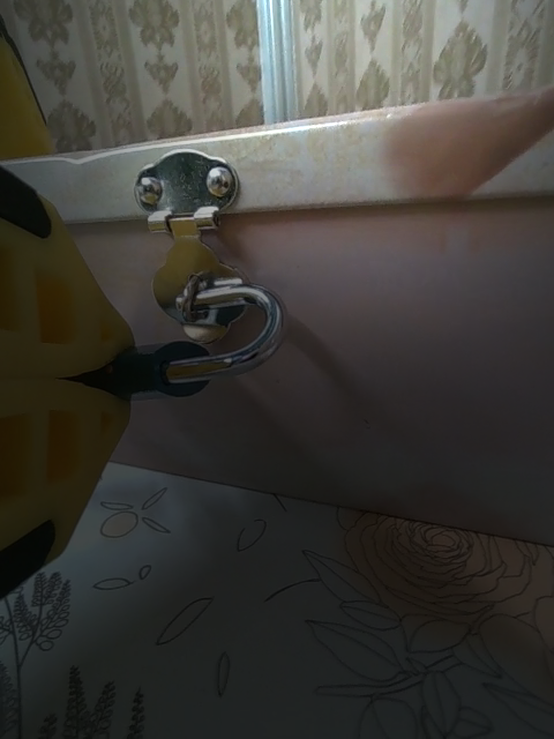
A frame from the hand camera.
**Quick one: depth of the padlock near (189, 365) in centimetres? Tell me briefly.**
Somewhere near 8.7 centimeters.

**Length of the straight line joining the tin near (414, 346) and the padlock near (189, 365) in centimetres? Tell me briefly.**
About 4.5 centimeters apart.

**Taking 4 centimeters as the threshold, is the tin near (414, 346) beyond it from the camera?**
Yes

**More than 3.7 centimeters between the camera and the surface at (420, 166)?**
Yes

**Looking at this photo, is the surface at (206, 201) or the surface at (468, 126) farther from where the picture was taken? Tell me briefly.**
The surface at (206, 201), I'd say.

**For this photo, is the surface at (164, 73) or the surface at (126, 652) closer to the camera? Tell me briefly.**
I'd say the surface at (126, 652).

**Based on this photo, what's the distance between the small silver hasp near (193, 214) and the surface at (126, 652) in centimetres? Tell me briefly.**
Roughly 8.5 centimeters.

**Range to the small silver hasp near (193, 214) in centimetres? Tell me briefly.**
It's about 9.3 centimeters away.

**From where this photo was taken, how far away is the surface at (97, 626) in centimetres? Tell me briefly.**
8.6 centimeters from the camera.

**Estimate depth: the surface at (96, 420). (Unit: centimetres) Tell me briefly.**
Approximately 7.6 centimeters.

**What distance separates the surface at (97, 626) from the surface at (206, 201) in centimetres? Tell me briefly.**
Close to 8.6 centimeters.

